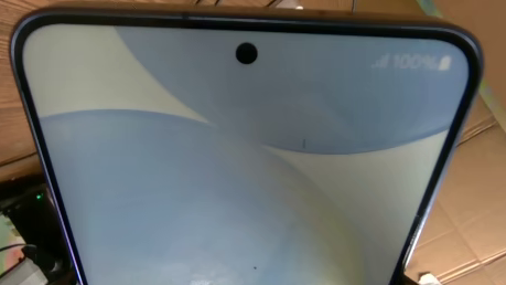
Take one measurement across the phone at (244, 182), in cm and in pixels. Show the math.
True size ≈ 7.6 cm
Edge pixels: (49, 182), (438, 182)
Apparent size = 438 − 49 = 389 px
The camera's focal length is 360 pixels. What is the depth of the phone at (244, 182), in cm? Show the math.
Distance from the camera = focal length × true size ÷ apparent size = 360 × 7.6 ÷ 389 = 7.0 cm
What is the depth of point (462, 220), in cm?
91.4
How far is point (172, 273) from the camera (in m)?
0.083
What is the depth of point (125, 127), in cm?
6.4
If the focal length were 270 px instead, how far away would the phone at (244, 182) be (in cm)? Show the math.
Distance from the camera = focal length × true size ÷ apparent size = 270 × 7.6 ÷ 389 = 5.3 cm
